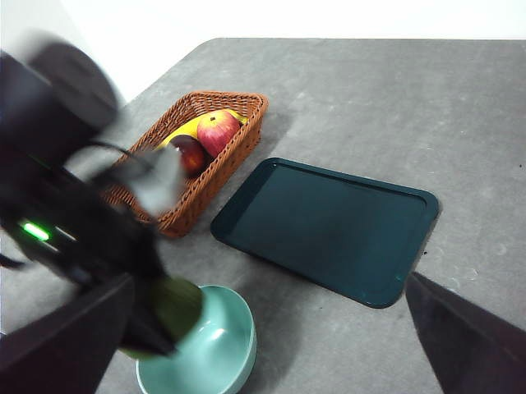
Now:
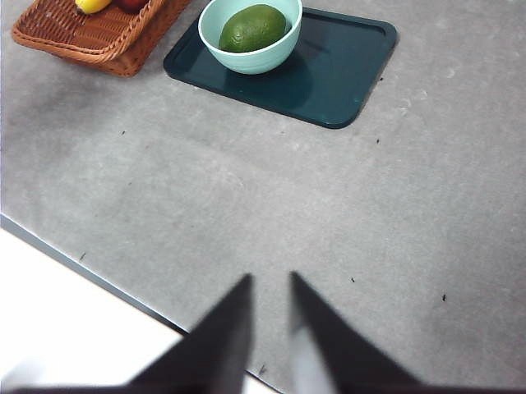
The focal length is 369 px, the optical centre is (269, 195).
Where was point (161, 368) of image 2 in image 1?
on the gripper
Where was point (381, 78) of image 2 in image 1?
[425, 252]
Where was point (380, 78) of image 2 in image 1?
[423, 252]
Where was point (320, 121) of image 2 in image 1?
[361, 300]
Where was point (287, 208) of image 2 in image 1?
out of view
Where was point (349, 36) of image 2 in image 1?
[389, 204]
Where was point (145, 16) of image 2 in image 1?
[196, 190]
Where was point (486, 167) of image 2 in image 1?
out of view
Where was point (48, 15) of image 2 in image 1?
hidden
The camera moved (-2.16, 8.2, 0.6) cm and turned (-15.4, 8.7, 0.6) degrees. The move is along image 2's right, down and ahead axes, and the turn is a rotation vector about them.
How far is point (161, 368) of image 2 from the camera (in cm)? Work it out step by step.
Match in image 1: it moves with the camera, so can't triangulate
Depth by eye ≈ 7.0 cm
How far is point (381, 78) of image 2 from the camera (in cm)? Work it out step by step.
Match in image 1: (425, 252)
Lens distortion: small
Corrected for the turn = (425, 252) rotated by (15.4, -8.7, -0.6) degrees = (362, 150)
Disparity in y = 150 - 78 = 72 px
Pixels from centre = 150 - 195 = -45 px
Depth = (focal length * move down - pixels from centre * move ahead) / disparity = (369 * 8.2 - (-45) * 0.6) / 72 = (3025.8 - (-27)) / 72 = 3052.8 / 72 = 42.4 cm
